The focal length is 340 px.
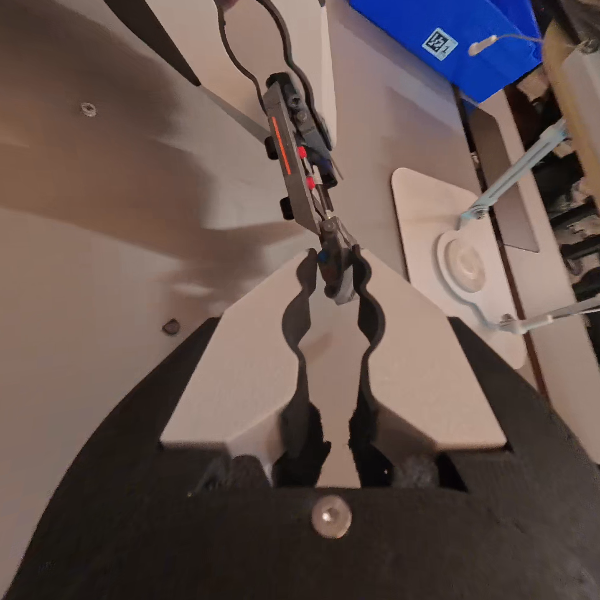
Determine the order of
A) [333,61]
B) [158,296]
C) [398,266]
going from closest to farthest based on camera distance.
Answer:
[158,296] → [398,266] → [333,61]

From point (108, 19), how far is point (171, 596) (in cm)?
33.8

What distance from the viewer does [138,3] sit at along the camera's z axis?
5.55 inches

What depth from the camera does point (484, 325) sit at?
13.59 inches

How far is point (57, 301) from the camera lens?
0.191 metres

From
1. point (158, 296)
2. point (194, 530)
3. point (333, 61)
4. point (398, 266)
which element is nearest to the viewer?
point (194, 530)

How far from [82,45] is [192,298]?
0.618ft

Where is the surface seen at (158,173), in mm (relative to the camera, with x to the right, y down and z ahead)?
(-93, -86, 234)

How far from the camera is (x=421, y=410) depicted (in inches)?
2.67

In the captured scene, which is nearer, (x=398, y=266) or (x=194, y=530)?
(x=194, y=530)

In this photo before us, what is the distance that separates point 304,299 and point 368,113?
1.131 ft

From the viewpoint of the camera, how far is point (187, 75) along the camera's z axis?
0.517 feet

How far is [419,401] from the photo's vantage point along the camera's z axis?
70mm

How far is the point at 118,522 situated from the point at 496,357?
3.19 inches

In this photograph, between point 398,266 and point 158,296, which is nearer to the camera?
point 158,296

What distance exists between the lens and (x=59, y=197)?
0.204 meters

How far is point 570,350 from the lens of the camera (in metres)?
0.422

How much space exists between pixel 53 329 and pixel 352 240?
0.158m

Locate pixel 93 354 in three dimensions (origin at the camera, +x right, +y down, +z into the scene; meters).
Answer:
(-0.106, 0.028, 0.191)

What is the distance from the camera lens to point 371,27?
0.422 m

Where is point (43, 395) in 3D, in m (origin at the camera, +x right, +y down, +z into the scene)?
(-0.120, 0.045, 0.178)

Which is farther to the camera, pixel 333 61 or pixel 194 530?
pixel 333 61

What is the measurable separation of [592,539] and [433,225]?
34.5 centimetres
